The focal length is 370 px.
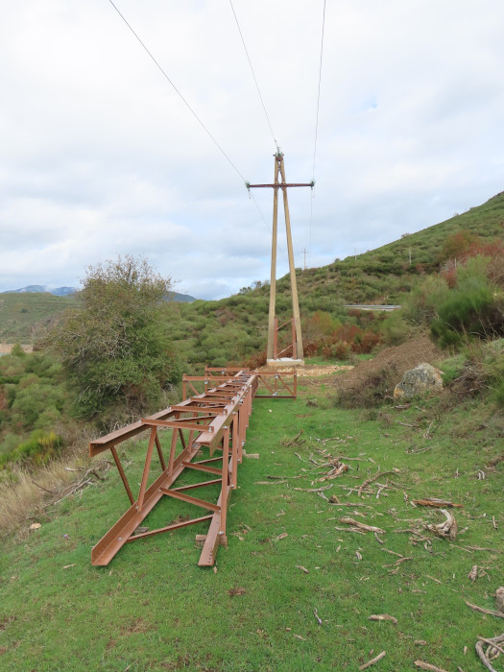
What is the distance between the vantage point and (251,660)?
266 cm

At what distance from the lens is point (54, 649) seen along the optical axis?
9.41 feet

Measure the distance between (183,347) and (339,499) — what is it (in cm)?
1828

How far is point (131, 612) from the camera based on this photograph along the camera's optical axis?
125 inches

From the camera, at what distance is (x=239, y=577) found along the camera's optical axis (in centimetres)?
355

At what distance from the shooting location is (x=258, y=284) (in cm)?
5144

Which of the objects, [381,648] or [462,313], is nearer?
[381,648]

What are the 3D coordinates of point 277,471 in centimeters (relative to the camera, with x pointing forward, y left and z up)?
(618, -44, -229)

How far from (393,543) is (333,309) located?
1059 inches

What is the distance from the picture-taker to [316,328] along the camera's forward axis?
77.6 feet

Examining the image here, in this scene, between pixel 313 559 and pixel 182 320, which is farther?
pixel 182 320

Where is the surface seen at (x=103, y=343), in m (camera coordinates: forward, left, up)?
(13.79, 5.60, -0.27)

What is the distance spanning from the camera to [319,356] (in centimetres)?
2039

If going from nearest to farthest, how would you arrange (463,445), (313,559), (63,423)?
(313,559) < (463,445) < (63,423)

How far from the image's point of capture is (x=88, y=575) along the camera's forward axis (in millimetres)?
3760

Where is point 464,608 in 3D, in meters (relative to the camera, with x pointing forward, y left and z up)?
(3.04, -1.76, -2.26)

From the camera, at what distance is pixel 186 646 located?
9.16 feet

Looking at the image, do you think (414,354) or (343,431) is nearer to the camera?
(343,431)

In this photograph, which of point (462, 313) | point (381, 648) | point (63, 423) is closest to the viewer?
point (381, 648)

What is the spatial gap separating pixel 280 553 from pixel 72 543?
8.48 ft

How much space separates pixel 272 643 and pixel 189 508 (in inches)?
96.8

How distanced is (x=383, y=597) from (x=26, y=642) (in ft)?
9.86

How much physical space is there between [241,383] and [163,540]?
17.6 feet
